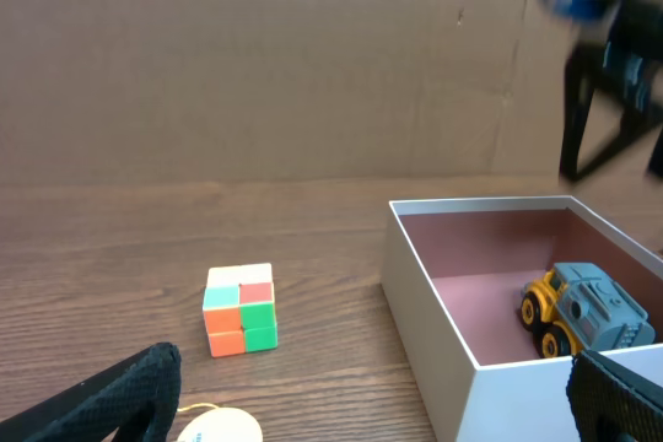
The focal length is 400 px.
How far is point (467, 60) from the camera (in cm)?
58.1
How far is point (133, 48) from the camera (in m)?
0.480
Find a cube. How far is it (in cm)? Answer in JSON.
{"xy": [237, 307], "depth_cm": 28.4}
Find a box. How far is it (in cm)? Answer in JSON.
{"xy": [472, 246], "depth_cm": 40.3}
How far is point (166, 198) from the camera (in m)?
0.529
